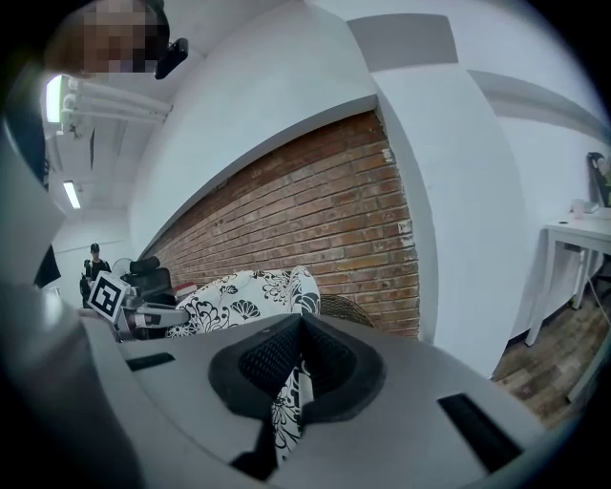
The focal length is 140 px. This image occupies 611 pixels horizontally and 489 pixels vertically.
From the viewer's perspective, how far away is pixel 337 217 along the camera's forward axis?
645 mm

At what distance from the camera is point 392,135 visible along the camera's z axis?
0.426 m

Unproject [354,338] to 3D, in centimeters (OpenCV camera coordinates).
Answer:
(2.8, 5.3, 6.9)

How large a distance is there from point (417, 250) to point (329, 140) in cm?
63.0

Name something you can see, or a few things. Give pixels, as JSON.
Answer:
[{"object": "white table", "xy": [579, 234]}]

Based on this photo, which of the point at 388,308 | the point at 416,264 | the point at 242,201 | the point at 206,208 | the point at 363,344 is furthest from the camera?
the point at 206,208

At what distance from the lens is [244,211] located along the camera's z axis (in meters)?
0.851

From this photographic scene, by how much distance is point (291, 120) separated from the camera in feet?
1.660

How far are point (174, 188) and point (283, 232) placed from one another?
1.119 meters

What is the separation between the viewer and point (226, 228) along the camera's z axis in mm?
941

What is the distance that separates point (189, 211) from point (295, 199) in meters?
1.106

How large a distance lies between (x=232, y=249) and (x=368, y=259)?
2.793ft

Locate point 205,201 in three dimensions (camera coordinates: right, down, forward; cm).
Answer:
(-77.9, -33.4, 100.0)

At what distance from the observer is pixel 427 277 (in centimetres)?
44.7

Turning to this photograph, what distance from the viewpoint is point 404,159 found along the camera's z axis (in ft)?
1.359

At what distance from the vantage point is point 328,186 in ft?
2.090

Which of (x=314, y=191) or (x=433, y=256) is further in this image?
(x=314, y=191)

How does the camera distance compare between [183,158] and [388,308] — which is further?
[183,158]
